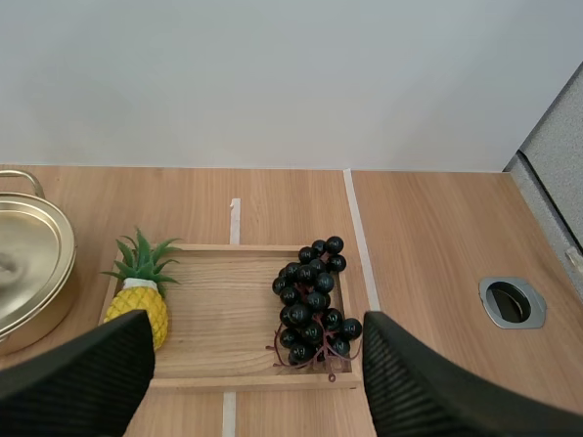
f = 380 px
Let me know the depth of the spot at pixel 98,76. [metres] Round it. It's 0.43 m away.
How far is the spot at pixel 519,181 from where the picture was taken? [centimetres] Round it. It's 57 cm away.
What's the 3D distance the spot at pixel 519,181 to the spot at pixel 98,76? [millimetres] I'd say 591 mm.
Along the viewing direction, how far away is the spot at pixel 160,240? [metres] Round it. It's 0.47 m away.
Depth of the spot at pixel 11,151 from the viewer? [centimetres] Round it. Approximately 51 cm.
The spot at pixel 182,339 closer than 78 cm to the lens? Yes.
